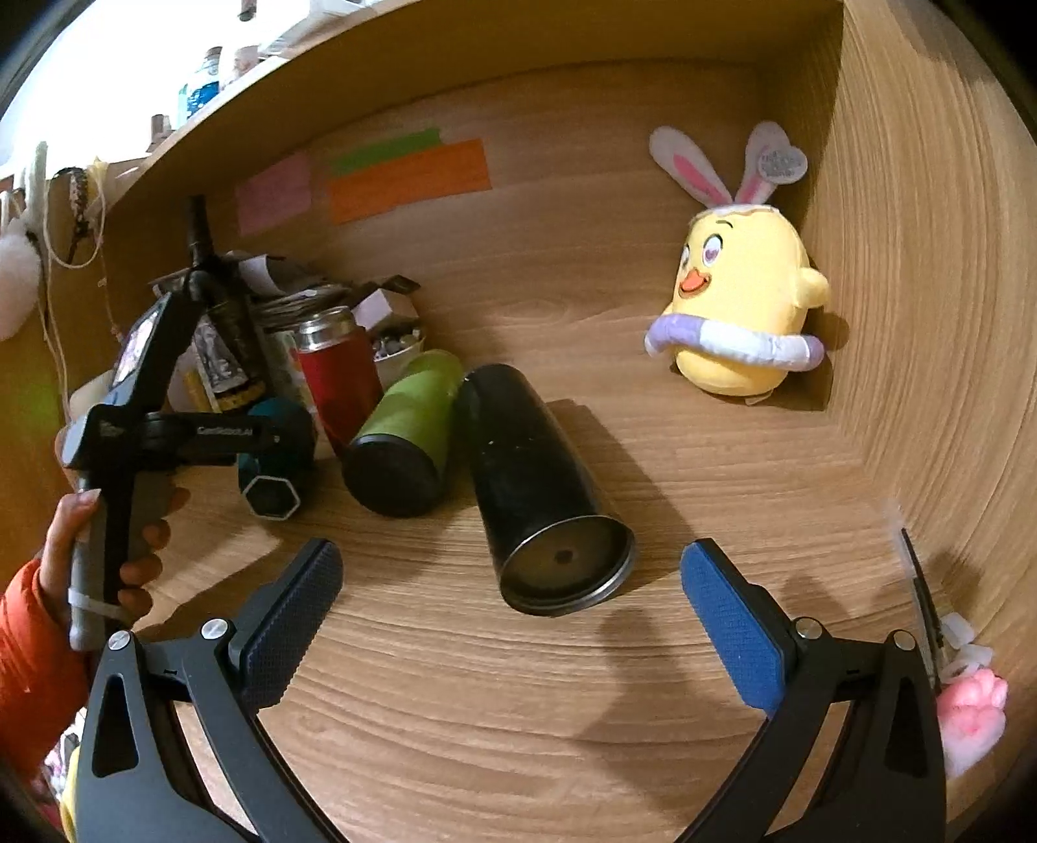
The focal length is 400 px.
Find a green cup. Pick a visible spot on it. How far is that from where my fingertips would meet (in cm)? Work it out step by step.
Where the fingertips would meet: at (514, 541), depth ≈ 12.9 cm
Green cup: at (394, 463), depth ≈ 23.7 cm
Ahead = object depth − fingertip depth = 23.7 − 12.9 = 10.8 cm
Right of the fingertips ≈ -7.2 cm
Down from the fingertips ≈ -1.6 cm
Total distance = √(ahead² + right² + down²) = √(10.8² + (-7.2)² + (-1.6)²) = 13.1 cm
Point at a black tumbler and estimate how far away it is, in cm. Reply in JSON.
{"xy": [563, 554], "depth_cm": 17.1}
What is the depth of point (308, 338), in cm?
28.0
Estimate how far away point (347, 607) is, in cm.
19.6
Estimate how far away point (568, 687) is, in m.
0.144
